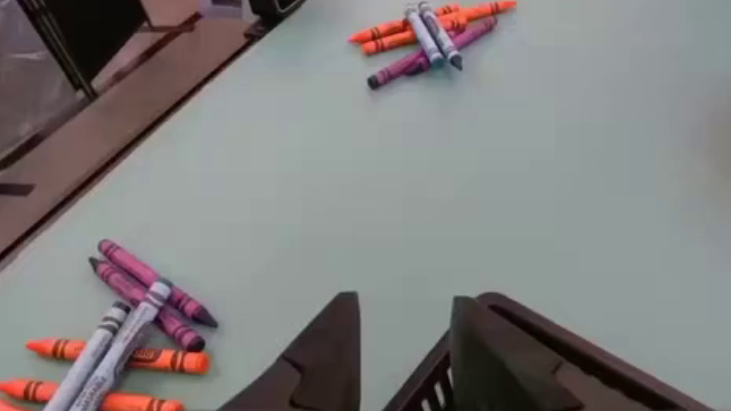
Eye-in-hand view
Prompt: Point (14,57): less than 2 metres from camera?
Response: yes

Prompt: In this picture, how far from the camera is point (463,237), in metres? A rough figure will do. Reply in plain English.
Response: Point (463,237) is at a depth of 0.26 metres.

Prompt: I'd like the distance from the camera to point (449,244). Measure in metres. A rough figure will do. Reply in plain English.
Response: The distance between the lens and point (449,244) is 0.26 metres.

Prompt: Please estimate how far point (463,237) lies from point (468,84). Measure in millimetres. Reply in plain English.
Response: Measured point to point, point (463,237) and point (468,84) are 135 millimetres apart.

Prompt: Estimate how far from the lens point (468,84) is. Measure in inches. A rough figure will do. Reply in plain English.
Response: The camera sees point (468,84) at a depth of 14 inches.

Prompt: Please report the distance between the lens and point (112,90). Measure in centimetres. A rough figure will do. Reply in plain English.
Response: Point (112,90) is at a depth of 127 centimetres.

